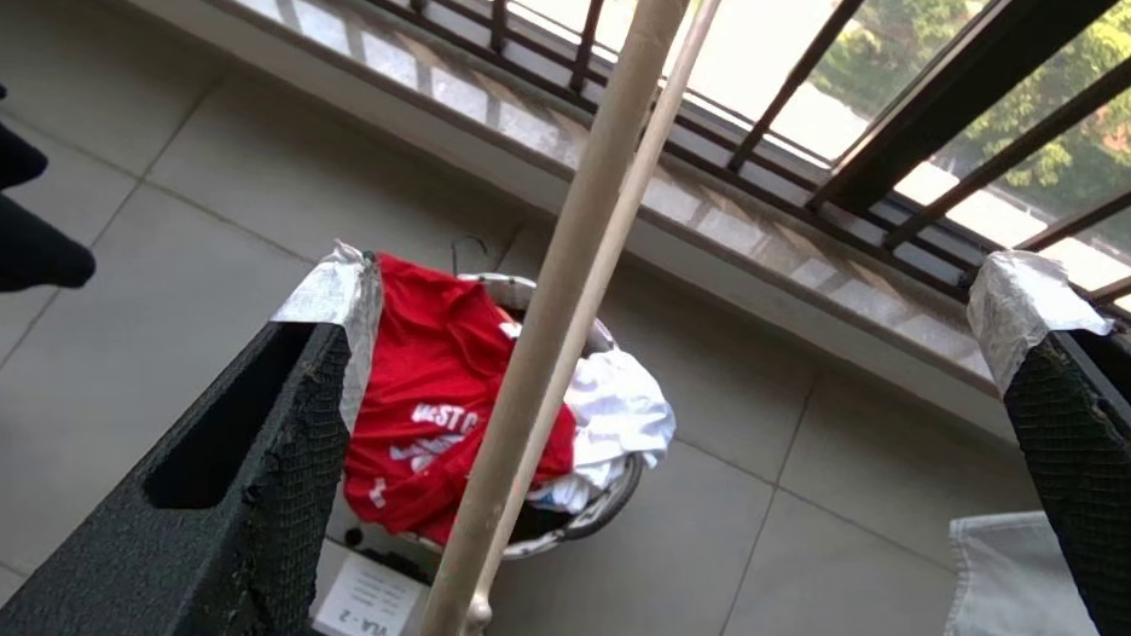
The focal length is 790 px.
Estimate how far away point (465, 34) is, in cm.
114.8
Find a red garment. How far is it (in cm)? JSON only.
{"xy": [445, 347], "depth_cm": 100.1}
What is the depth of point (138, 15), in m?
1.400
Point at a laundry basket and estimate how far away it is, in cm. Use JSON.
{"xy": [509, 289], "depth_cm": 105.2}
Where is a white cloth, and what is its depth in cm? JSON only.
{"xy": [621, 414], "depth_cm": 99.3}
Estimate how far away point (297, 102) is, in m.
1.421
